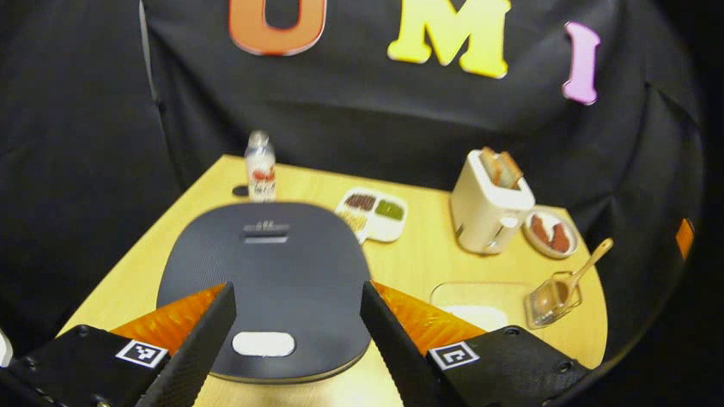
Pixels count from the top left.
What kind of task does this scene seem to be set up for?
Preparing food
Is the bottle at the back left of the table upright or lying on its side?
Upright
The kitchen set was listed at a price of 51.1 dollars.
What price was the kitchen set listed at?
The kitchen set was listed at 51.1 dollars.
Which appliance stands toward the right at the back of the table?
A white toaster
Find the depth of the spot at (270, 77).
606 mm
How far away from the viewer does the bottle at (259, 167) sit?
469 mm
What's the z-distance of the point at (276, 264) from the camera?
243 mm
